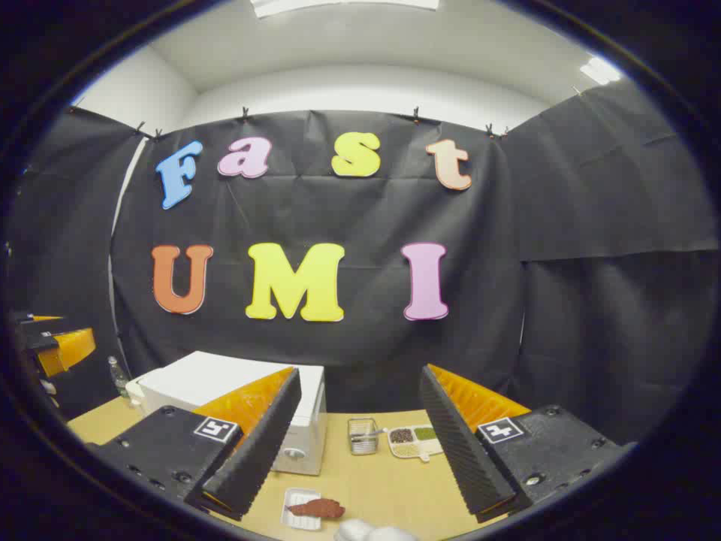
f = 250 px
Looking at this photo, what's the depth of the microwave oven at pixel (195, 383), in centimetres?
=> Estimated at 39 cm.
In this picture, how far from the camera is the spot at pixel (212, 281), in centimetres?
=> That's 76 cm.
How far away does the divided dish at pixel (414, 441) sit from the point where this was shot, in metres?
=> About 0.47 m.
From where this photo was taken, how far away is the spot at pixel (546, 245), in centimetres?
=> The camera is 67 cm from the spot at pixel (546, 245).
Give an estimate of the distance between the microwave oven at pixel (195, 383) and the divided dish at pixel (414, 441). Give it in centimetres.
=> Around 57 cm, point to point.
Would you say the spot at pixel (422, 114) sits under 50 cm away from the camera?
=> no
